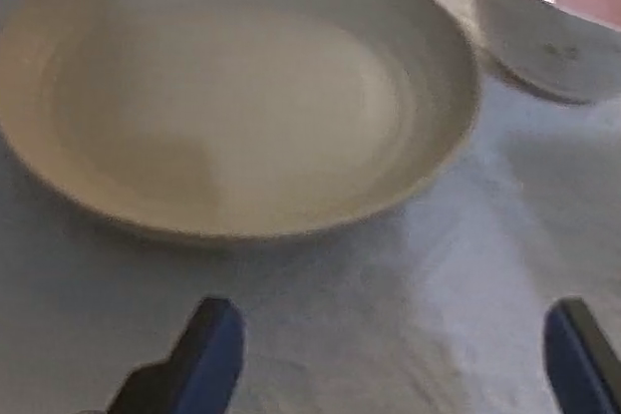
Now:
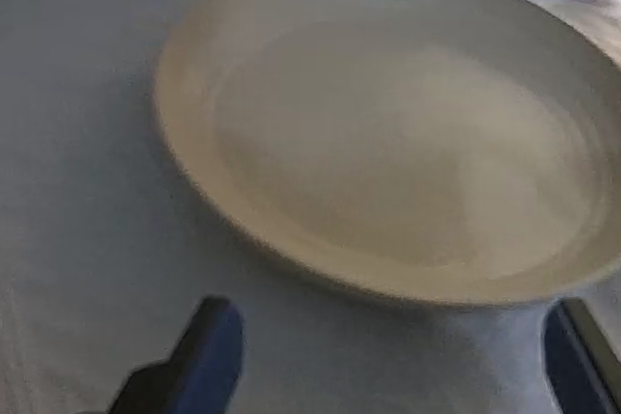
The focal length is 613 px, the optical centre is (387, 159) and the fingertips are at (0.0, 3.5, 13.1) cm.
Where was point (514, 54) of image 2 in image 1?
[349, 11]
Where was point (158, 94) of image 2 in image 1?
out of view
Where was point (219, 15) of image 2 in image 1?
out of view
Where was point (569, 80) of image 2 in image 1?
[403, 31]
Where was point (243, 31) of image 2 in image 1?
[76, 13]
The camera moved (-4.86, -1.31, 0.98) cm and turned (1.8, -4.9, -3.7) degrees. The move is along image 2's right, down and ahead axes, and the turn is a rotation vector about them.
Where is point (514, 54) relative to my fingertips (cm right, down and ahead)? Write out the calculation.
In image 1: (349, 11)
Lens distortion: small
Without the rotation = (349, 11) rotated by (-1.8, 4.9, 3.7) degrees = (410, 31)
Parallax in x = 410 - 514 = -104 px
Pixels from centre = 410 - 387 = 23 px
Depth = (focal length · move right - pixels from centre · move ahead) / parallax = (613 · (-4.86) - 23 · 0.98) / (-104) = (-2979.18 - 22.54) / (-104) = -3001.72 / (-104) = 28.9 cm
Right of the camera ≈ 6.2 cm
Down from the camera ≈ -5.0 cm
Offset = (right, down, depth) - fingertips = (6.2, -5.0, 28.9) - (0.0, 3.5, 13.1) = (6.2, -8.5, 15.8) cm
Would closing now pinch that exact spot? no
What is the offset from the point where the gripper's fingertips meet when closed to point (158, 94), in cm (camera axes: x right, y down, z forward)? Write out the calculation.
In image 1: out of view, so can't triangulate
Depth ≈ 19.0 cm
Right of the camera ≈ -7.5 cm
Down from the camera ≈ -2.1 cm
Offset = (right, down, depth) - fingertips = (-7.5, -2.1, 19.0) - (0.0, 3.5, 13.1) = (-7.5, -5.6, 5.9) cm
Would closing now pinch that exact spot? no
